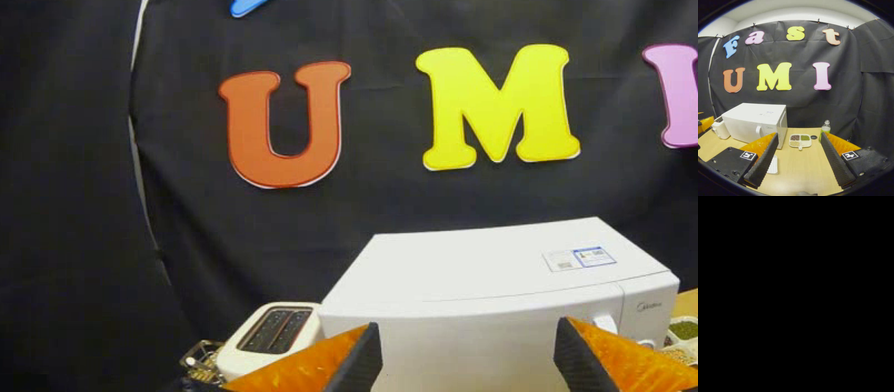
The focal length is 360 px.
Q: How far is the spot at (427, 198) from where the picture was taken?
A: 28.7 inches.
Q: Based on this photo, what's the distance between the white toaster at (270, 331) and the white microwave at (476, 325)?
A: 11.6 inches.
Q: How far off is the spot at (375, 78) from the spot at (238, 262)?
A: 21.9 inches.
